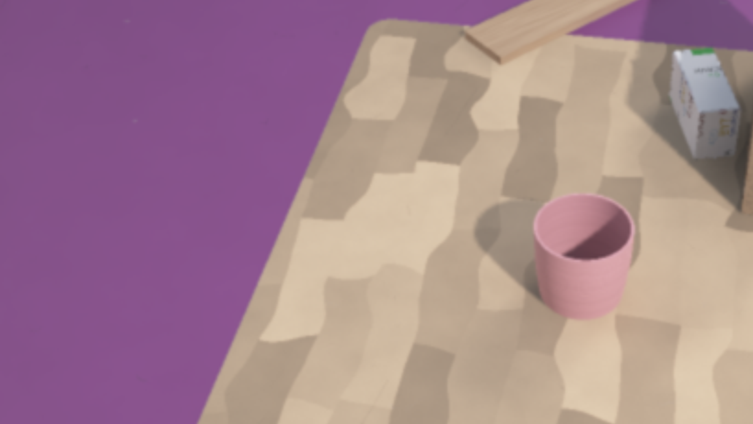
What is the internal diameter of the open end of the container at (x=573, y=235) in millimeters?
about 43 millimetres

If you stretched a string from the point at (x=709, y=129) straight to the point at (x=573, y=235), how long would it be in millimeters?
about 104 millimetres

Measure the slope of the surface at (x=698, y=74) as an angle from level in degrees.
about 0°

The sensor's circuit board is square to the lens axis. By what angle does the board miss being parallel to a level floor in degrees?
about 47°

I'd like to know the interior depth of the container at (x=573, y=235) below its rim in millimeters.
about 38 millimetres

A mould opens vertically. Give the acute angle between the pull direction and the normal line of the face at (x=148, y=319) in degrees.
about 0°

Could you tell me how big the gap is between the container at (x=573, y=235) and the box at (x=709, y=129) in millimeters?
about 90 millimetres

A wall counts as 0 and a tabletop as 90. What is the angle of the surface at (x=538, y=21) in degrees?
about 90°

